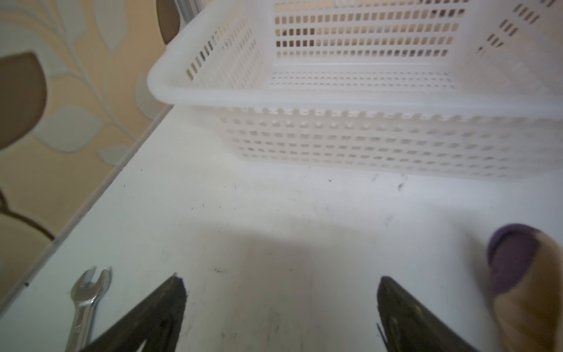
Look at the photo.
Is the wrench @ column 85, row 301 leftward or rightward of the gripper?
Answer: Left.
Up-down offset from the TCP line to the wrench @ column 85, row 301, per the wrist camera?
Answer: Down 7 centimetres.
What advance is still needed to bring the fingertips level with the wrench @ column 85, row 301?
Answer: 4 centimetres.
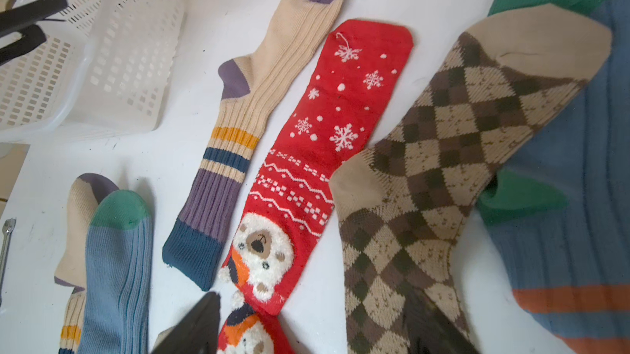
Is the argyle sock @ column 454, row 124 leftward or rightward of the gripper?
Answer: Right.
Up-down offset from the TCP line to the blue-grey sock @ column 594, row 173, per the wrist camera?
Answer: Up 2 centimetres.
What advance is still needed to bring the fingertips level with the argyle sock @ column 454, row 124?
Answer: 10 centimetres.
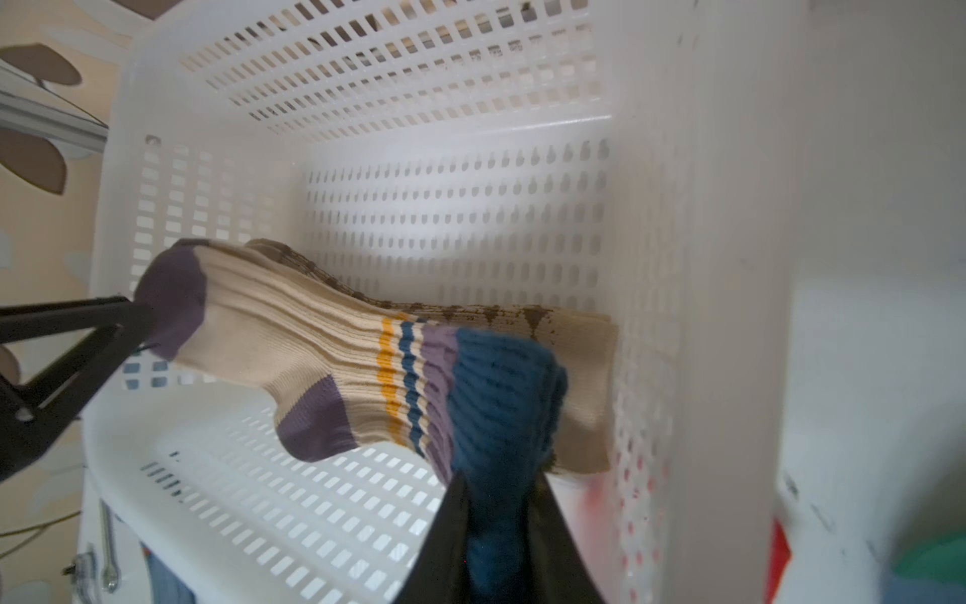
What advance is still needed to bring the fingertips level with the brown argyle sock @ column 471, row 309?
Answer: 11 centimetres.
